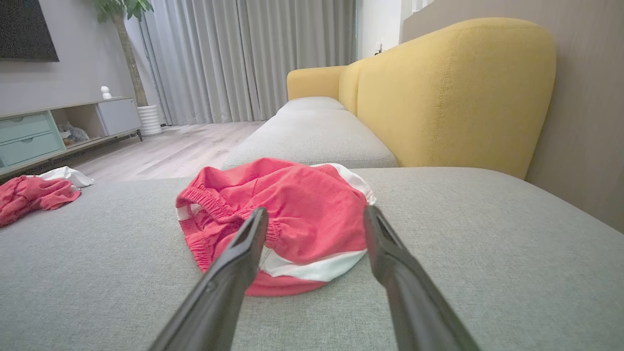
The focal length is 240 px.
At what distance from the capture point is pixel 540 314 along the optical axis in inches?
7.50

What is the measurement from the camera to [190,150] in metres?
2.286

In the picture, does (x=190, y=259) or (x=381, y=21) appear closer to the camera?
(x=190, y=259)

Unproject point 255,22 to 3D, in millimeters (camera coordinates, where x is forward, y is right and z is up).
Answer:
(3210, -779, 2356)

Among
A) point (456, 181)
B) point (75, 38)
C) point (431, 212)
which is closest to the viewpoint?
point (431, 212)

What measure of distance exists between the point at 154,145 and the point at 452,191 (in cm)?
295.7

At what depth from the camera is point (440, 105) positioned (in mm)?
583

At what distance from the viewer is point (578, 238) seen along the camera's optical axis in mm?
272

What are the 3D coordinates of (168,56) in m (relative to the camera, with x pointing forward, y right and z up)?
(3.379, -2.066, 1.994)

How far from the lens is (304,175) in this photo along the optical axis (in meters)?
0.263

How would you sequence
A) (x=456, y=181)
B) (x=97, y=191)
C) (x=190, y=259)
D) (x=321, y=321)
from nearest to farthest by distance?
(x=321, y=321) < (x=190, y=259) < (x=456, y=181) < (x=97, y=191)

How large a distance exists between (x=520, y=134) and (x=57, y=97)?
339.0 centimetres

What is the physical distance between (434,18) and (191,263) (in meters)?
1.482

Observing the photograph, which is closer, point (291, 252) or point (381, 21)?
point (291, 252)

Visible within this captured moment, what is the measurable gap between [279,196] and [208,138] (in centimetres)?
279.2

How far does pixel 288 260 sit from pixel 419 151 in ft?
1.920

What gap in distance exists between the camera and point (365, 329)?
0.615 feet

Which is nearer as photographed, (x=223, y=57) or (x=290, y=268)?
(x=290, y=268)

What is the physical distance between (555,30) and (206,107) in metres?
3.947

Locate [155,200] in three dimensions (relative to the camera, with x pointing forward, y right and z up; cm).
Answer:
(39.8, -26.2, -0.8)

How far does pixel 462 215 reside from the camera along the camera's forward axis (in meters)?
0.316

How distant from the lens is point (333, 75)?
2689 millimetres

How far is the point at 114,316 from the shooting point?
0.206 meters
